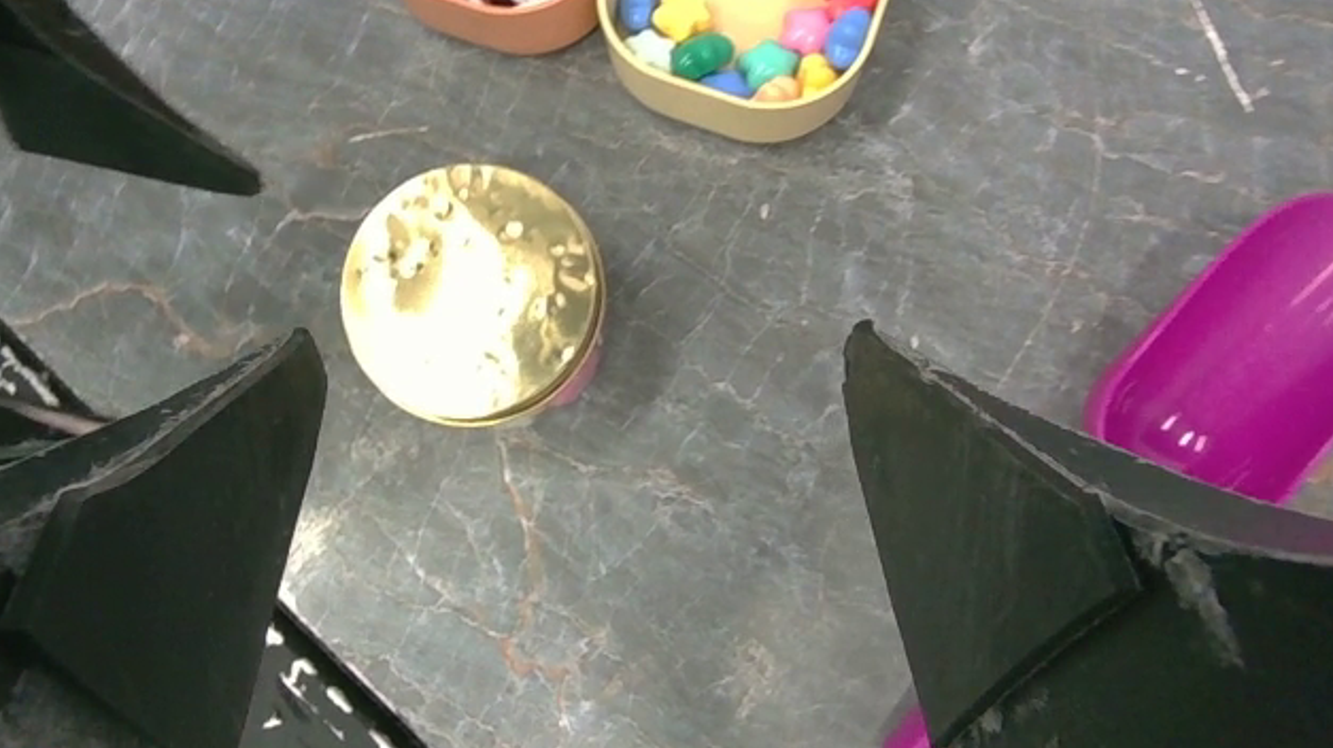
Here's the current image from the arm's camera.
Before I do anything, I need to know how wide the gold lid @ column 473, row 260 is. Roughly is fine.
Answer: approx. 8 cm
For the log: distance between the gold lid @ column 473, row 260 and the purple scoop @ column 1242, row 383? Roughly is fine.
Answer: approx. 25 cm
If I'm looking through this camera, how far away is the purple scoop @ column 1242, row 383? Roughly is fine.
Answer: approx. 29 cm
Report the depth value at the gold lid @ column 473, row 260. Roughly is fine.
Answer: approx. 29 cm
